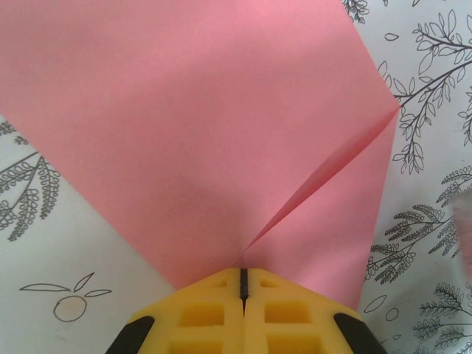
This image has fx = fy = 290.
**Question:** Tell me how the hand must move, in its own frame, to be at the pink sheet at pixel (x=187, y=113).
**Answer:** 16 mm left, 52 mm up, 13 mm forward.

